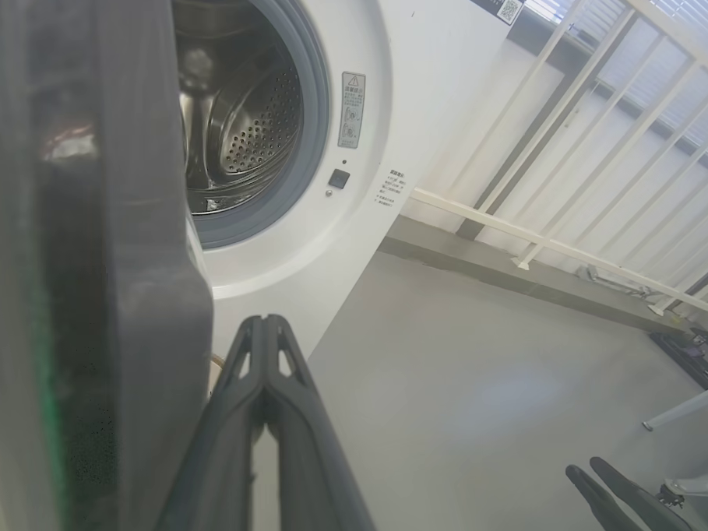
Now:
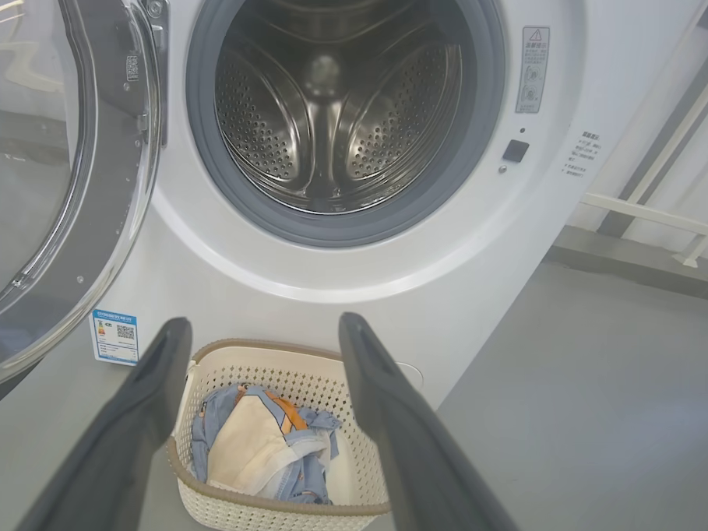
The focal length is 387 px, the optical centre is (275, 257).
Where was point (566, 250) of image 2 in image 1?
[425, 249]
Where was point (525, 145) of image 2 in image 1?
[346, 174]
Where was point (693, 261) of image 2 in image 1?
[526, 265]
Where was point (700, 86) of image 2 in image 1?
[544, 118]
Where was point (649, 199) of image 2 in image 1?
[497, 210]
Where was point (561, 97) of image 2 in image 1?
[375, 137]
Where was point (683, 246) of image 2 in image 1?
[520, 251]
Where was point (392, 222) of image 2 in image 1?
[233, 231]
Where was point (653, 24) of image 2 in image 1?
[447, 86]
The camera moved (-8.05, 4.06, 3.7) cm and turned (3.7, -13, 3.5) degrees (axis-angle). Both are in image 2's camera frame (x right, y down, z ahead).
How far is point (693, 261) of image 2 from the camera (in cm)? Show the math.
Same point in image 1: (526, 265)
Lens distortion: too large to triangulate
Depth by eye ≈ 129.8 cm
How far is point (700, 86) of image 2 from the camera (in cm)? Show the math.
Same point in image 1: (544, 118)
Lens distortion: too large to triangulate
Depth by eye ≈ 107.8 cm
